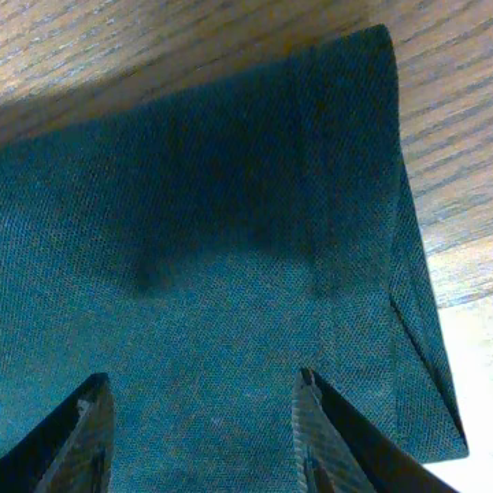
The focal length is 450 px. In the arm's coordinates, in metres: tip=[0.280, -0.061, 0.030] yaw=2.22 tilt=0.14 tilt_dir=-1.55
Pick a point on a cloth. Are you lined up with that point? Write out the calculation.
Cloth: pixel (174, 248)
Where the gripper would land: (215, 317)
Offset right in the picture ≈ -0.012 m
Offset up in the picture ≈ 0.023 m
Picture right, in the arm's axes = (cos(yaw), sin(yaw)) = (cos(2.22), sin(2.22)) = (-0.605, 0.797)
Picture up, in the arm's axes = (-sin(yaw), cos(yaw)) = (-0.797, -0.605)
Move = offset right * picture right + offset up * picture up = -0.012 * (-0.605, 0.797) + 0.023 * (-0.797, -0.605) = (-0.011, -0.023) m
Goal = tip + move = (0.280, -0.061) + (-0.011, -0.023) = (0.269, -0.084) m
Distance to move = sqrt((-0.011)^2 + (-0.023)^2) = 0.025 m
Lined up (within 0.02 m)? 0.025 >= 0.02, so no
